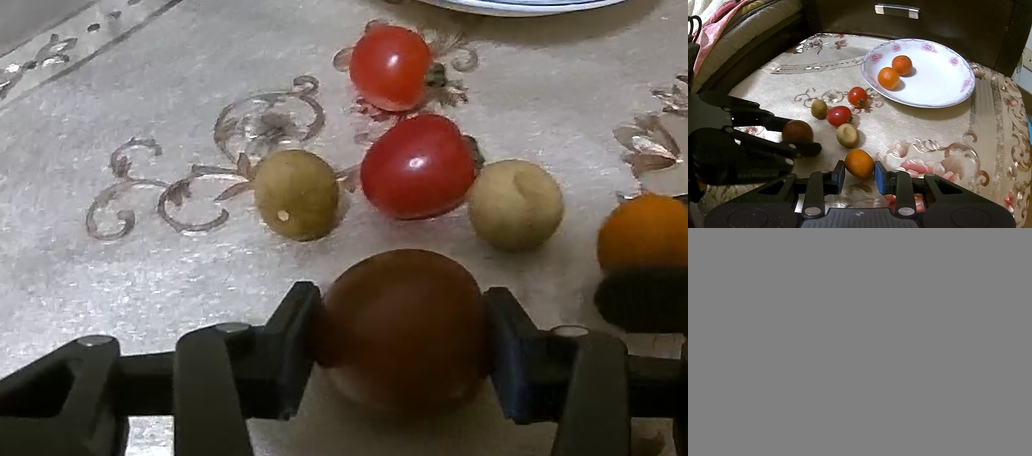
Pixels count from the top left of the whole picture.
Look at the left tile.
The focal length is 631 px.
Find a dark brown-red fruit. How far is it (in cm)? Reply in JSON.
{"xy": [402, 330], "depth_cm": 12.1}
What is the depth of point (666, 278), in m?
0.145
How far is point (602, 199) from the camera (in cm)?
20.1
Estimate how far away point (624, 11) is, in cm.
25.2
